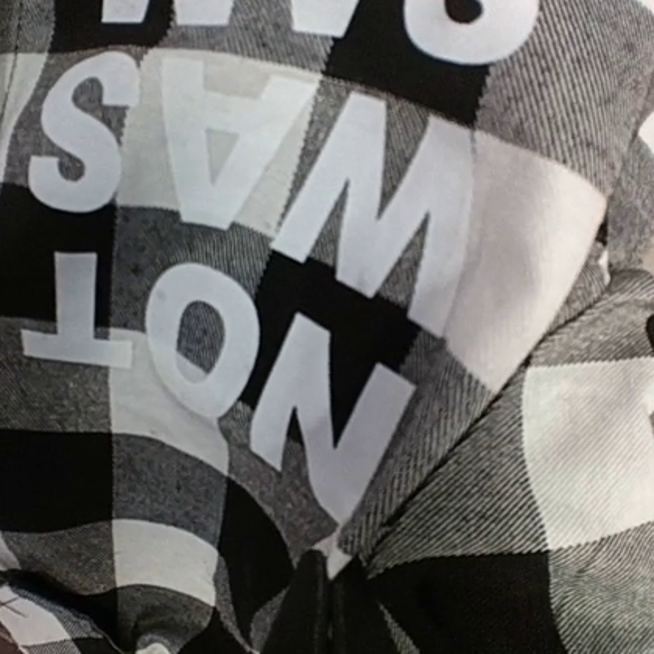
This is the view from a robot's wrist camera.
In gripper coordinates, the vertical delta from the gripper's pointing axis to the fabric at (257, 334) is 3.3 cm up.
